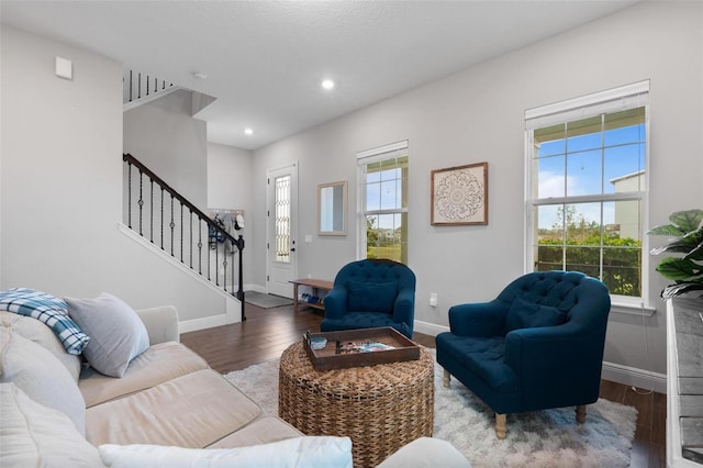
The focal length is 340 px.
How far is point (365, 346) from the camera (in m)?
2.021
